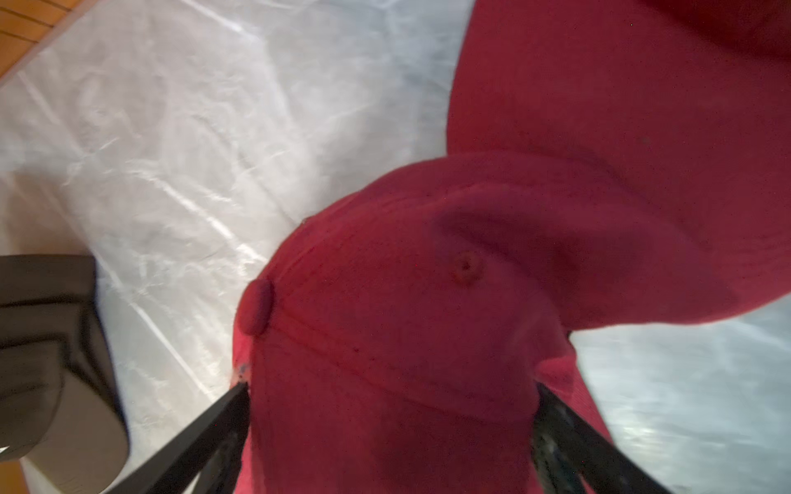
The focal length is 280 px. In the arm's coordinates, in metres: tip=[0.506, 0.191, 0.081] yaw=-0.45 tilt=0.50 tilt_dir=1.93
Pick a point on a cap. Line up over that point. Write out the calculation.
Cap: pixel (62, 417)
Spot straight below the gripper: (430, 325)
Gap right in the image: about -0.346 m
Gap up in the image: about -0.129 m
Image right, in the arm's axes = (cos(yaw), sin(yaw)) = (cos(-0.45), sin(-0.45)) = (0.900, -0.435)
Image up, in the arm's axes = (-sin(yaw), cos(yaw)) = (0.435, 0.900)
Move = gap right * image right + gap up * image up = -0.346 * (0.900, -0.435) + (-0.129) * (0.435, 0.900) = (-0.368, 0.034) m
Goal = tip + move = (0.506, 0.191) + (-0.368, 0.034) = (0.138, 0.225) m
Length of the move = sqrt((-0.368)^2 + 0.034^2) = 0.370 m
Lined up already (within 0.02 m)? 0.370 >= 0.02, so no
